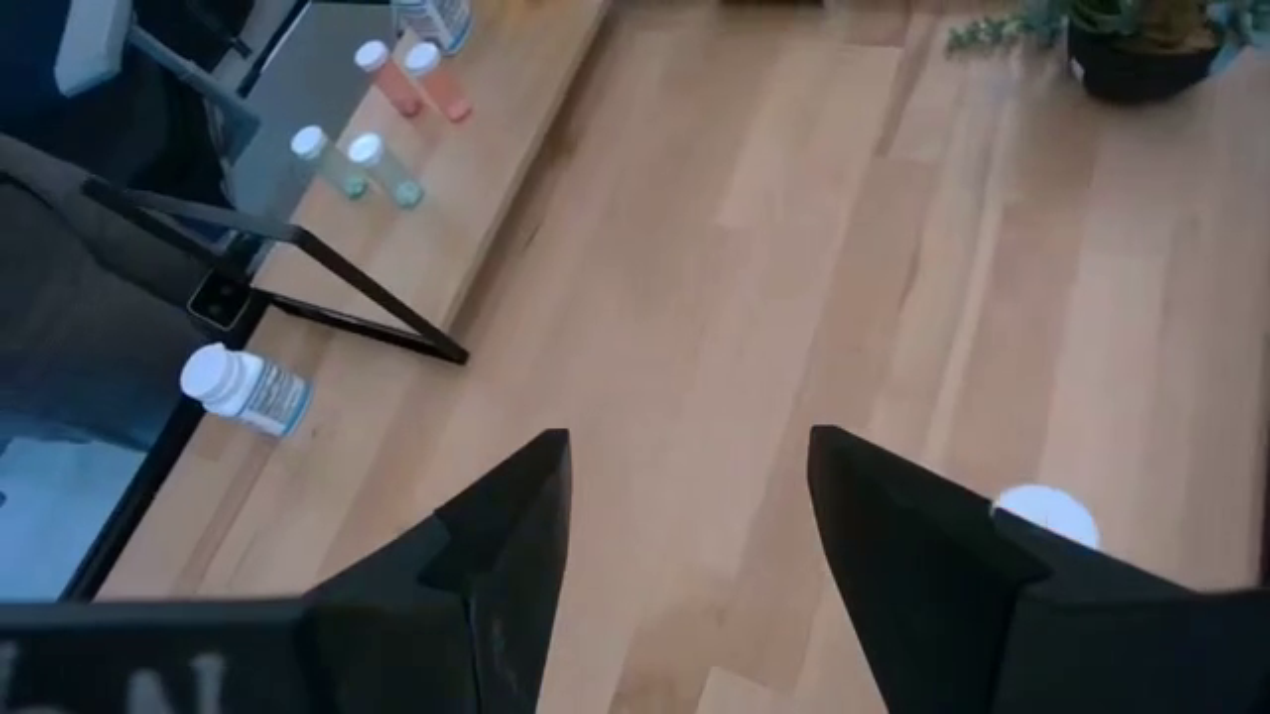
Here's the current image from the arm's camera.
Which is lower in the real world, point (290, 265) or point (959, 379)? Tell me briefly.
The one that's lower is point (959, 379).
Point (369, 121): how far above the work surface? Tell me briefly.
Point (369, 121) is 45 millimeters above the work surface.
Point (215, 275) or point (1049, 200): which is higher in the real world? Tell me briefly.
The one that's higher is point (215, 275).
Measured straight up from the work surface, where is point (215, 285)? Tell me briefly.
Point (215, 285) is 48 millimeters above the work surface.
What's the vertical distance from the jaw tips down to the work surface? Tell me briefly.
The tool tip's height over the work surface is 297 millimeters.
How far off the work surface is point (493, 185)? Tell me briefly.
Relative to the work surface, the height of point (493, 185) is 45 millimeters.
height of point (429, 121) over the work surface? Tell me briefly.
Point (429, 121) is 46 millimeters above the work surface.
